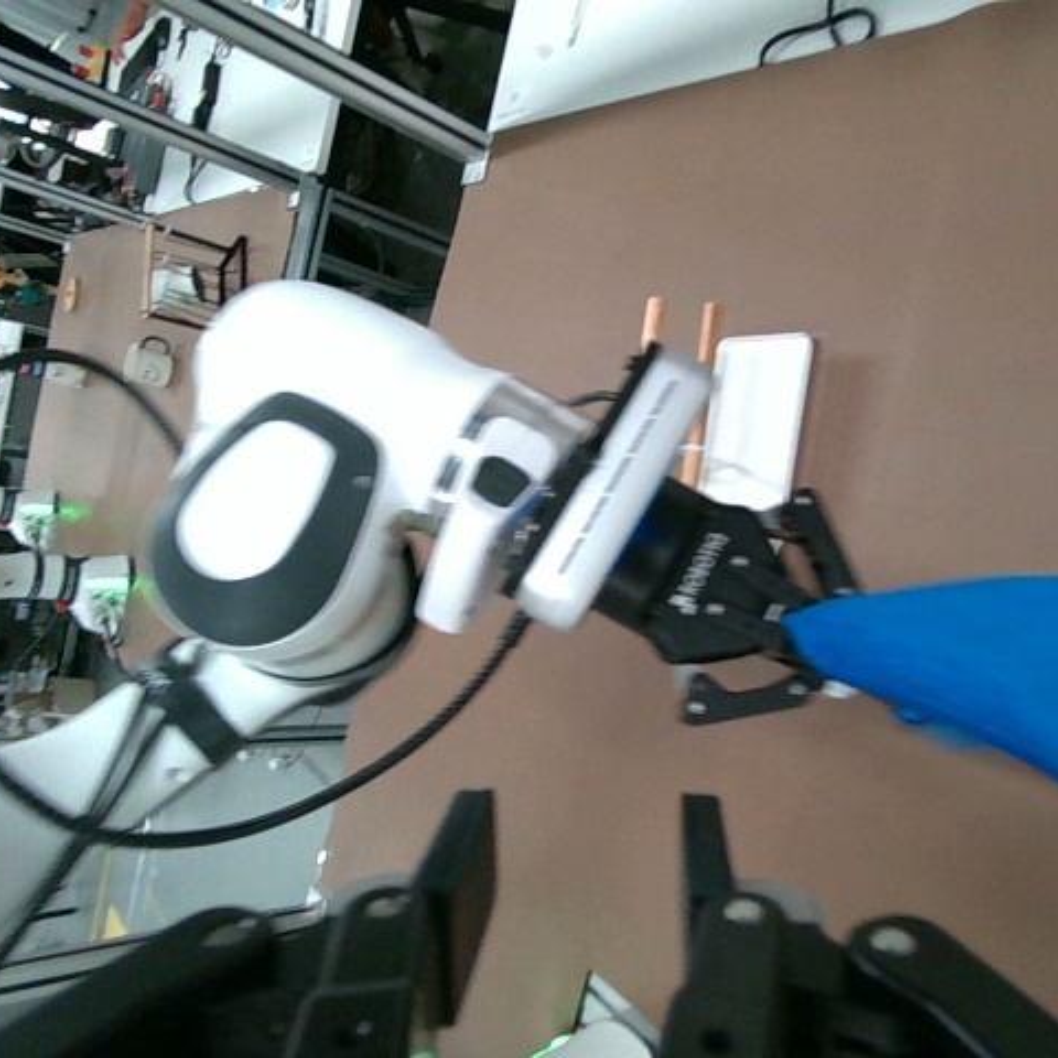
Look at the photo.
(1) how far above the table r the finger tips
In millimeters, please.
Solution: 511 mm.
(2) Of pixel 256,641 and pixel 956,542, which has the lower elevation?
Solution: Pixel 956,542.
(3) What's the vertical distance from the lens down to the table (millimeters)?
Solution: 625 mm.
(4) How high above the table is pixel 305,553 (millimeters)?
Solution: 469 mm.
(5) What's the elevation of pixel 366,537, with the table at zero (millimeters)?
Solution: 447 mm.
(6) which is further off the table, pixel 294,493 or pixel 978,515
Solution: Pixel 294,493.
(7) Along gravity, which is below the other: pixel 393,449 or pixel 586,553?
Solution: Pixel 586,553.
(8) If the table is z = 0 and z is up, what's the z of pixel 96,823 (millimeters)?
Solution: 508 mm.
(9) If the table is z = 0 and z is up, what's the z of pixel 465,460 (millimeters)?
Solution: 420 mm.
